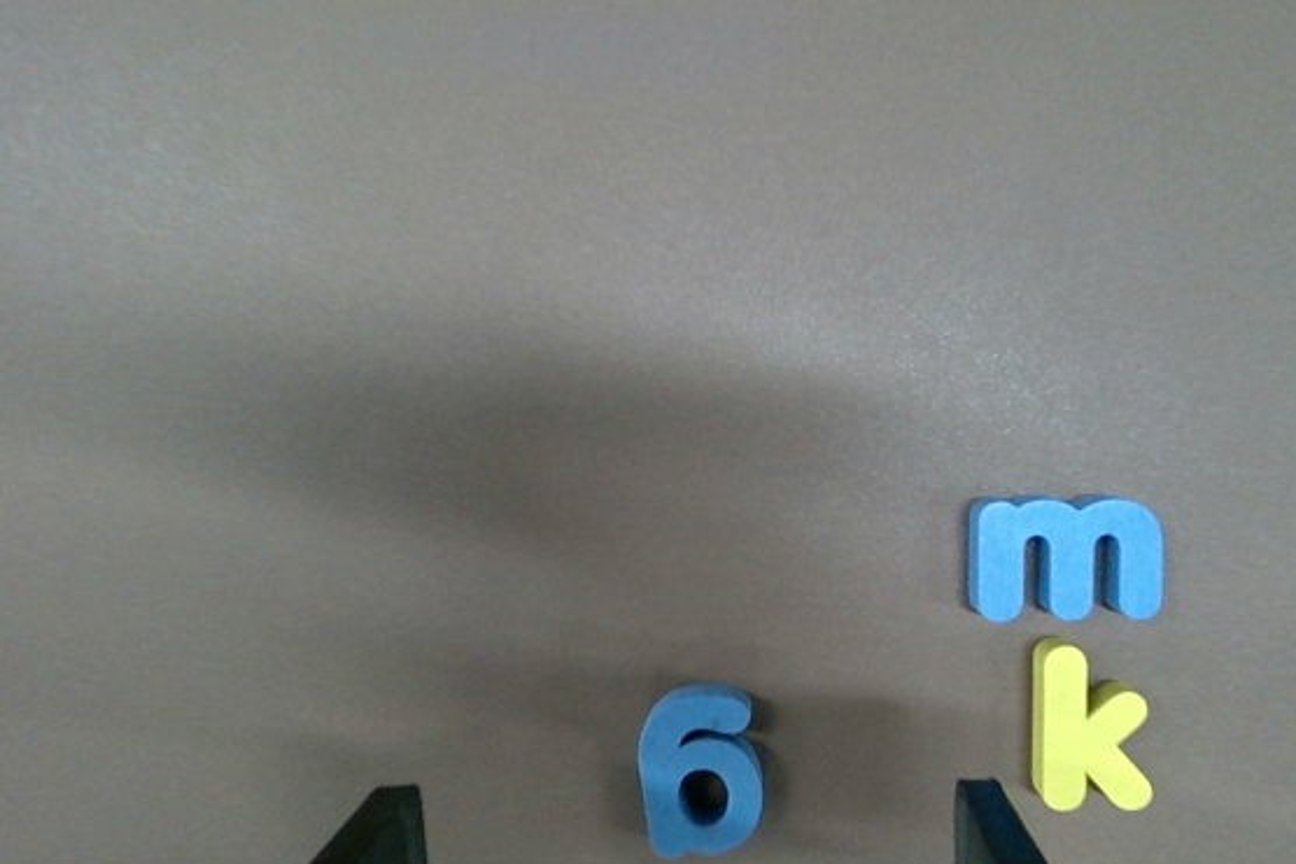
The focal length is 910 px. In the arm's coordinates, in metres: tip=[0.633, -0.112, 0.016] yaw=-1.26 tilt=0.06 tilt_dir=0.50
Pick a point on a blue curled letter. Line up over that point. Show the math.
Blue curled letter: at (691, 744)
Spot straight below the gripper: (695, 770)
Offset right in the picture ≈ 0.000 m
Offset up in the picture ≈ 0.005 m
Picture right, in the arm's axes = (cos(yaw), sin(yaw)) = (cos(-1.26), sin(-1.26)) = (0.306, -0.952)
Picture up, in the arm's axes = (-sin(yaw), cos(yaw)) = (0.952, 0.306)
Move = offset right * picture right + offset up * picture up = 0.000 * (0.306, -0.952) + 0.005 * (0.952, 0.306) = (0.005, 0.002) m
Target = tip + move = (0.633, -0.112) + (0.005, 0.002) = (0.638, -0.110) m
Distance to move = sqrt(0.005^2 + 0.002^2) = 0.005 m
Lined up already (within 0.02 m)? 0.005 < 0.02, so yes
